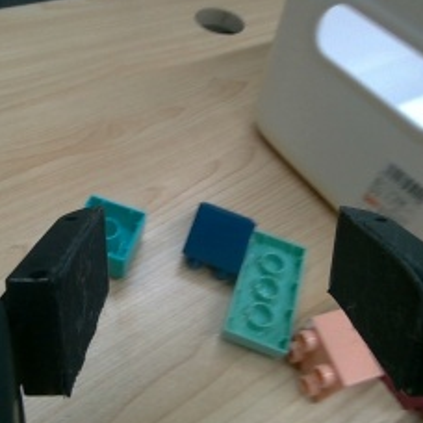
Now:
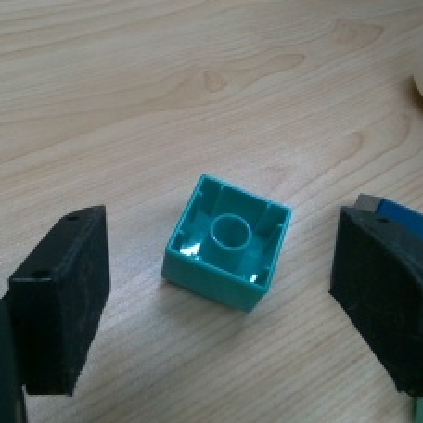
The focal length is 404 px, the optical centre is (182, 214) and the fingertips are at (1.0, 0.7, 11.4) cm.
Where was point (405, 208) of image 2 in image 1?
[218, 208]
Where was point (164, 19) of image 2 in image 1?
[81, 87]
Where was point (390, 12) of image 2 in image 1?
[254, 70]
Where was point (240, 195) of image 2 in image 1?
[114, 206]
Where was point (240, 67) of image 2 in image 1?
[134, 119]
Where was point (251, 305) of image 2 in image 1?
[120, 272]
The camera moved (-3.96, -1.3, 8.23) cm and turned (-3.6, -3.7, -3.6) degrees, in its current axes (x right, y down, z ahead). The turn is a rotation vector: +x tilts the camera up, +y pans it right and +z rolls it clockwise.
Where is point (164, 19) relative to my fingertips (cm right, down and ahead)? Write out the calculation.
In image 1: (81, 87)
Lens distortion: small
Corrected for the turn = (81, 87) rotated by (3.6, 3.7, 3.6) degrees = (115, 55)
Disparity in x = 115 - 164 = -49 px
Pixels from centre = 115 - 182 = -67 px
Depth = (focal length * move right - pixels from centre * move ahead) / disparity = (404 * (-3.96) - (-67) * 8.23) / (-49) = (-1599.84 - (-551.41)) / (-49) = -1048.43 / (-49) = 21.4 cm
Right of the camera = (x - centre x) * depth / focal length = (164 - 182) * 21.4 / 404 = -1.0 cm
Down from the camera = (y - centre y) * depth / focal length = (19 - 214) * 21.4 / 404 = -10.3 cm
Offset = (right, down, depth) - fingertips = (-1.0, -10.3, 21.4) - (1.0, 0.7, 11.4) = (-2.0, -11.0, 10.0) cm
Between the fingers? no
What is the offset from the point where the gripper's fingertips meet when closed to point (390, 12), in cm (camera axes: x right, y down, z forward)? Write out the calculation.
In image 1: (254, 70)
Lens distortion: small
Corrected for the turn = (254, 70) rotated by (3.6, 3.7, 3.6) degrees = (294, 44)
Disparity in x = 294 - 390 = -96 px
Pixels from centre = 294 - 182 = 112 px
Depth = (focal length * move right - pixels from centre * move ahead) / disparity = (404 * (-3.96) - 112 * 8.23) / (-96) = (-1599.84 - 921.76) / (-96) = -2521.6 / (-96) = 26.3 cm
Right of the camera ≈ 13.8 cm
Down from the camera ≈ -13.4 cm
Offset = (right, down, depth) - fingertips = (13.8, -13.4, 26.3) - (1.0, 0.7, 11.4) = (12.8, -14.1, 14.9) cm
Between the fingers? no
